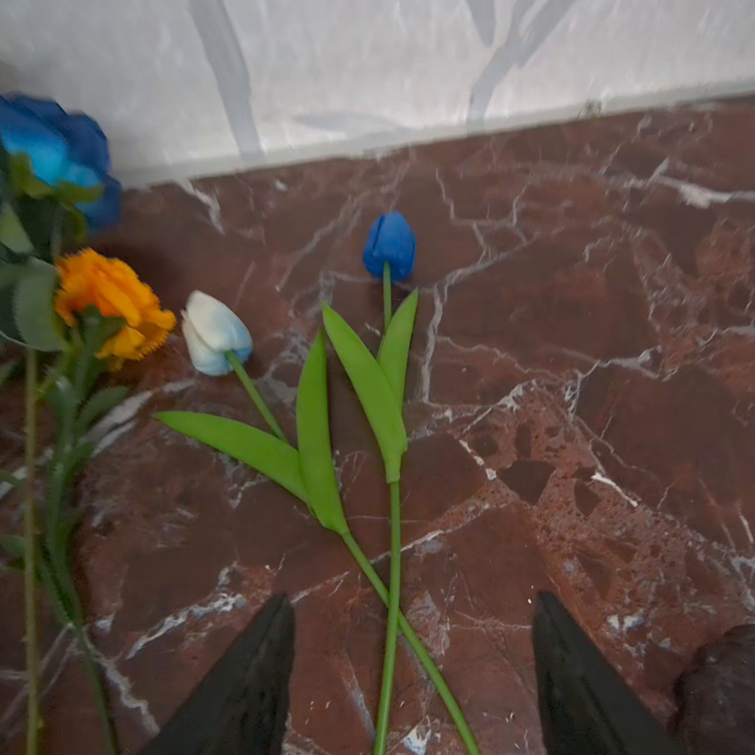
Moving sideways, through which edge could the white tulip @ 214,328 leave the frame after the shorter trip: right or left? Return JSON.
Answer: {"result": "left"}
Scanning the image left to right, which of the blue tulip @ 390,247 or the orange bloom @ 100,281 would the arm reach last? Return JSON.
Answer: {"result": "the blue tulip"}
Would the white tulip @ 214,328 have to move leftward in the picture to reach its centre? Return JSON.
Answer: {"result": "no"}
If I tell a helper to swap the blue tulip @ 390,247 with the orange bloom @ 100,281, in which direction would they carry the orange bloom @ 100,281 across the image, left or right? Return JSON.
Answer: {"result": "right"}
